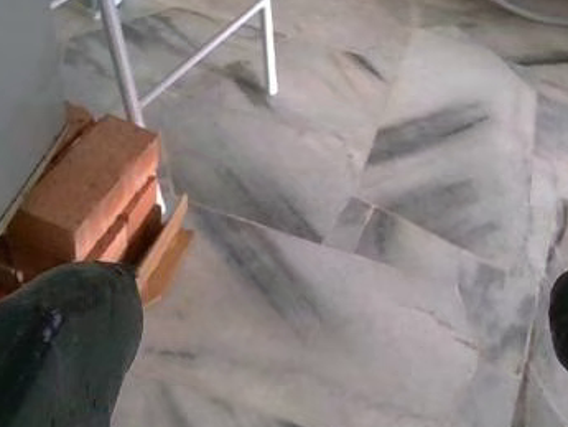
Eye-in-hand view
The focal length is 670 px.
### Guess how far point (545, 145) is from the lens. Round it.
Approximately 138 centimeters.

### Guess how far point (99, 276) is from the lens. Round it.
Approximately 9 centimeters.

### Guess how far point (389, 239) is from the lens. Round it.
Approximately 112 centimeters.

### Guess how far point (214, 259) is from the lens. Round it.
Approximately 102 centimeters.

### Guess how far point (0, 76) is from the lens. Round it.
Approximately 66 centimeters.

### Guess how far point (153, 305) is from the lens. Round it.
Approximately 95 centimeters.

